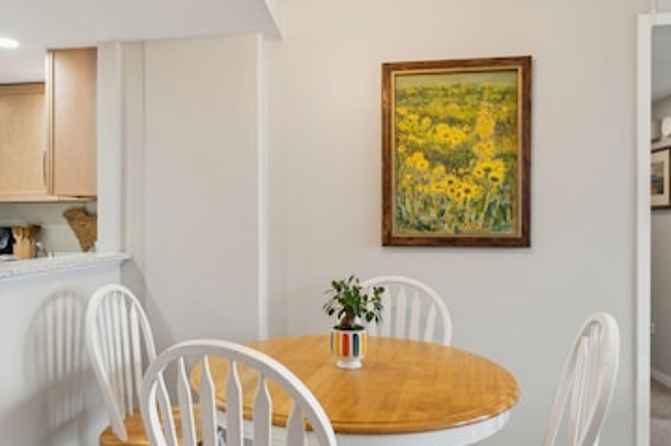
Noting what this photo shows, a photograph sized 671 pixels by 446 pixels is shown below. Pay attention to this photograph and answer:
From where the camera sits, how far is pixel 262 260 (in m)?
2.76

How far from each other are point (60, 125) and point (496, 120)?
7.22 ft

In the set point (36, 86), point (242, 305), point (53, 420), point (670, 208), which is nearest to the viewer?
point (53, 420)

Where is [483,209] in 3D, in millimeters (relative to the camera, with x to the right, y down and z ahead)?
(661, -59, 2764)

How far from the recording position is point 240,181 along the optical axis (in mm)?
2736

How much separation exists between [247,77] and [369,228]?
919 mm

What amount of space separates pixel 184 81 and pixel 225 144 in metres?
0.38

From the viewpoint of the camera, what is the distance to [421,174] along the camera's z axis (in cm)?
278

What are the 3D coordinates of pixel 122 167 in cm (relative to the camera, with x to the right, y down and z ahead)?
(-106, -28, 280)

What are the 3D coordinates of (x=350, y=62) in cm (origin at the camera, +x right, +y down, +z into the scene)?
(6, -77, 283)

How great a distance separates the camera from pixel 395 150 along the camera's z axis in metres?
2.79

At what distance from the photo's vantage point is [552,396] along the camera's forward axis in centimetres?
276

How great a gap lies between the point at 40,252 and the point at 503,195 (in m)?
3.04

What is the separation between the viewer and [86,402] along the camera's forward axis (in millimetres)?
2491

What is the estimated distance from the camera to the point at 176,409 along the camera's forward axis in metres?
2.29

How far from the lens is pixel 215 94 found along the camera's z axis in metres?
2.75

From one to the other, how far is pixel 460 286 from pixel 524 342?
37 cm

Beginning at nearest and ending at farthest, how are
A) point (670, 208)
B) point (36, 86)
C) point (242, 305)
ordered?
point (242, 305), point (36, 86), point (670, 208)

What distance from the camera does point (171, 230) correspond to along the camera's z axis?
9.10ft

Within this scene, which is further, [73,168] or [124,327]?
[73,168]

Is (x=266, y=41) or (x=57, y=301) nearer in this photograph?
(x=57, y=301)

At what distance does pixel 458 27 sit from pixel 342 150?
2.51ft

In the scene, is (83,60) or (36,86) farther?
(36,86)
